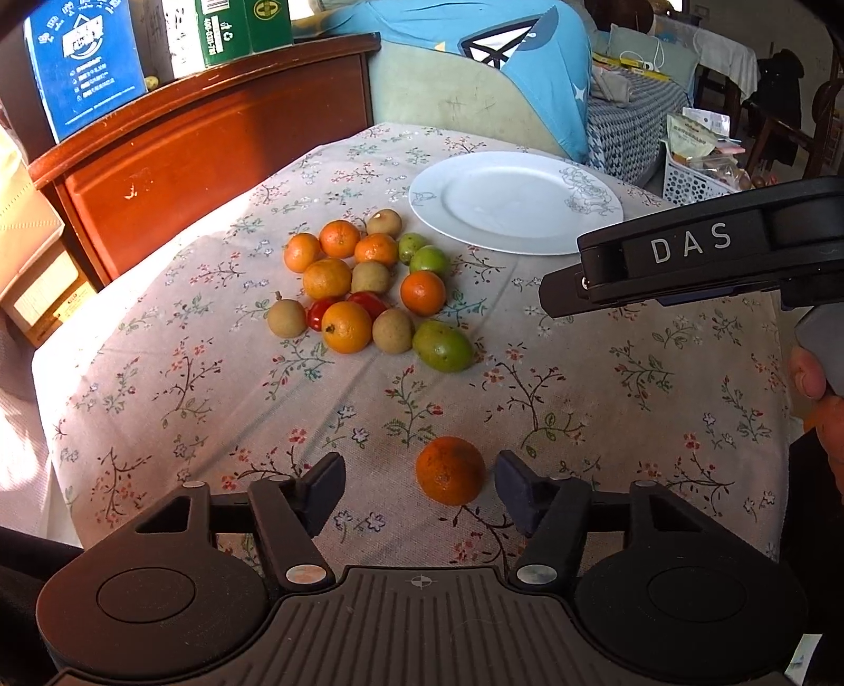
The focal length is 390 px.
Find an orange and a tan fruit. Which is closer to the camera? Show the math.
Orange: at (449, 465), depth ≈ 16.4 cm
Tan fruit: at (394, 327), depth ≈ 22.8 cm
Comparison: 16.4 < 22.8
Answer: orange
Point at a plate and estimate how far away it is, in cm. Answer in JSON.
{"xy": [523, 203], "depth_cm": 34.8}
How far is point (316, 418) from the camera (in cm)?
21.0
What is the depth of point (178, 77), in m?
0.35
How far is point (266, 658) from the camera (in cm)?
4.0
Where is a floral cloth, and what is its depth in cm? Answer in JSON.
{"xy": [168, 382], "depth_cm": 23.2}
